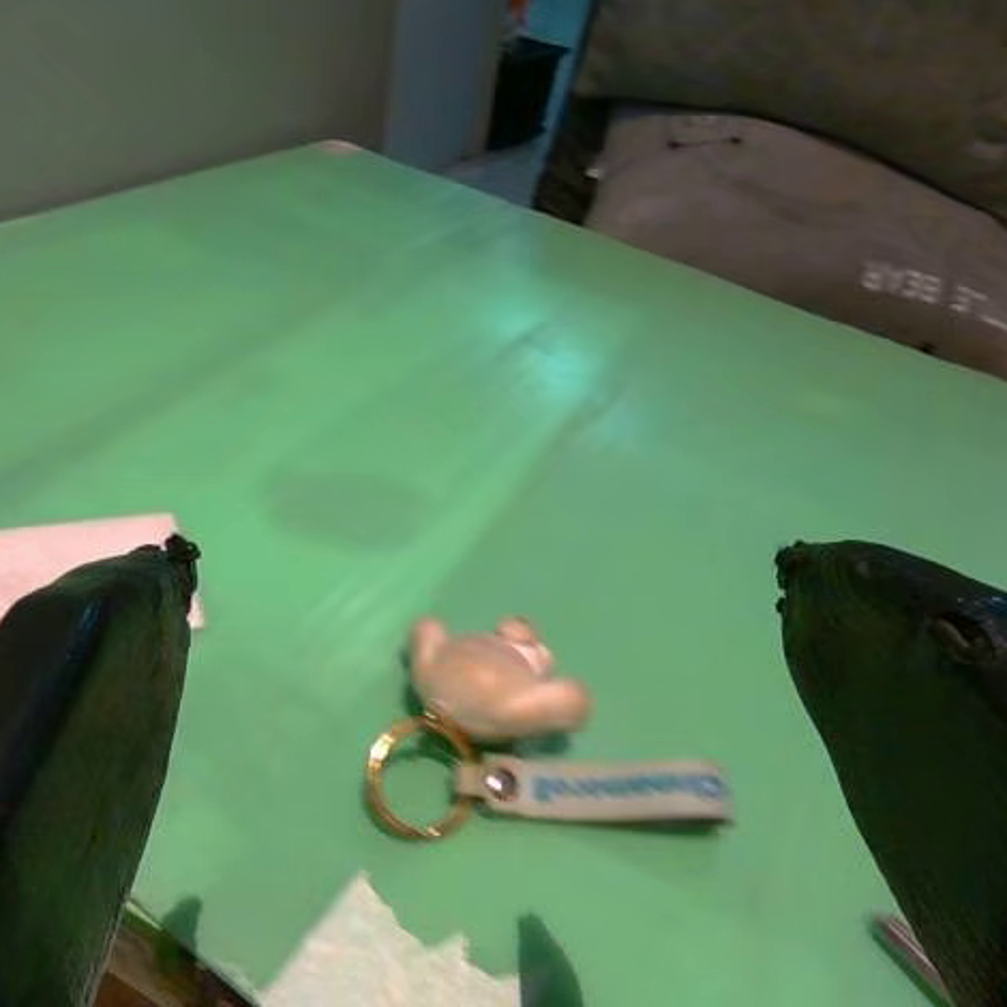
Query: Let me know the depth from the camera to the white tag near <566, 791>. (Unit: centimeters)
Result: 23.1
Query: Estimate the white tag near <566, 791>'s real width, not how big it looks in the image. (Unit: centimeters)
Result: 1.4
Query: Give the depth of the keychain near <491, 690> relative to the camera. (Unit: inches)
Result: 9.1
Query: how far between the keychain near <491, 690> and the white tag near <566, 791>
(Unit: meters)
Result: 0.034
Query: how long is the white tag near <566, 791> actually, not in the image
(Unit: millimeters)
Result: 71
